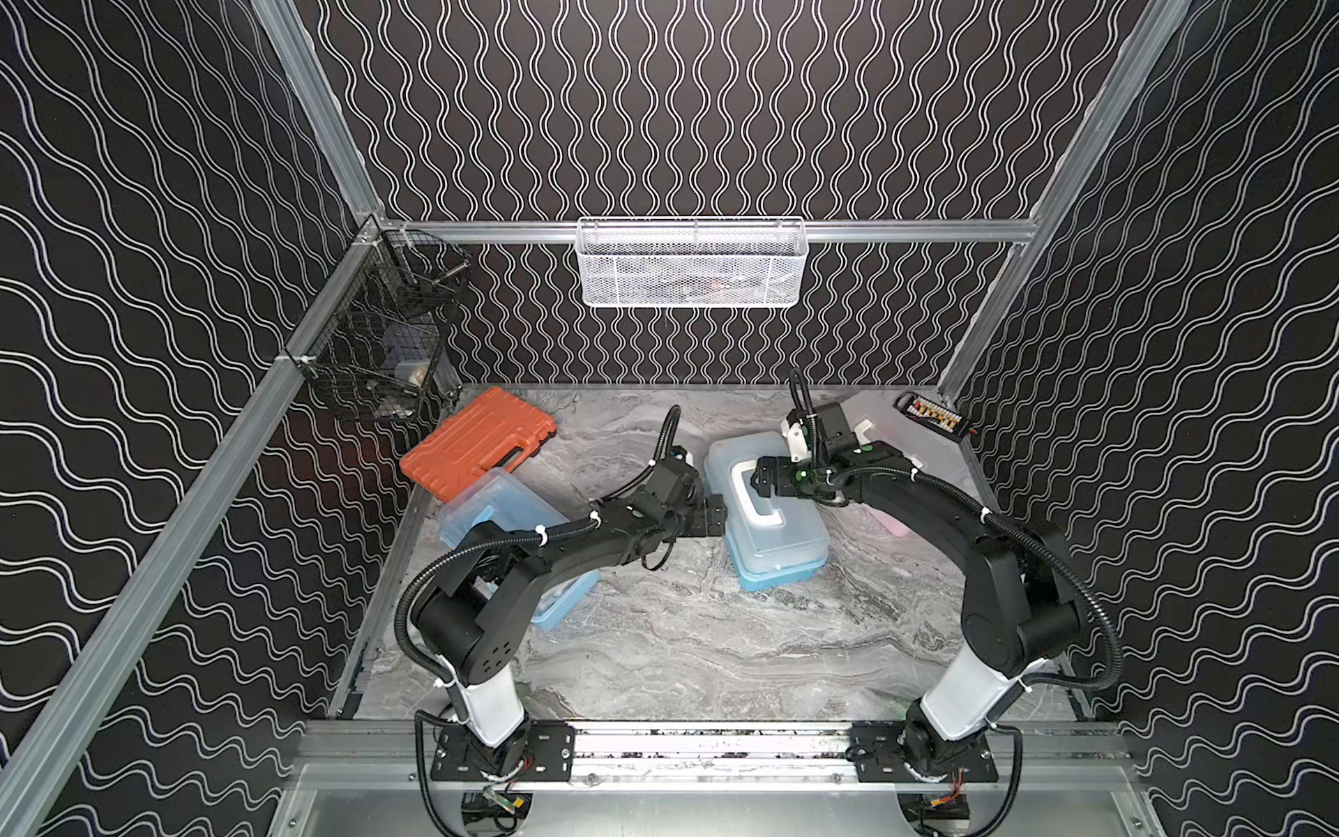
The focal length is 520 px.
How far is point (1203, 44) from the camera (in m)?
0.661
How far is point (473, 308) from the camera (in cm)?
110.7
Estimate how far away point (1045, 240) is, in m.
0.941
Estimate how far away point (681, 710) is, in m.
0.801
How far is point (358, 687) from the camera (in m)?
0.849
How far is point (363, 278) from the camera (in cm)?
85.5
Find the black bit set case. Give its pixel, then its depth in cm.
(924, 411), 115.6 cm
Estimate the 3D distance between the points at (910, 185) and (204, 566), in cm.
116.9
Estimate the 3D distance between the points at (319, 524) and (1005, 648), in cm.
91.4
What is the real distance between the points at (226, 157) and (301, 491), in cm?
44.1
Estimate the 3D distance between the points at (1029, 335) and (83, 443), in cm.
198.5
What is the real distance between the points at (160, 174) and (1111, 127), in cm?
125.0
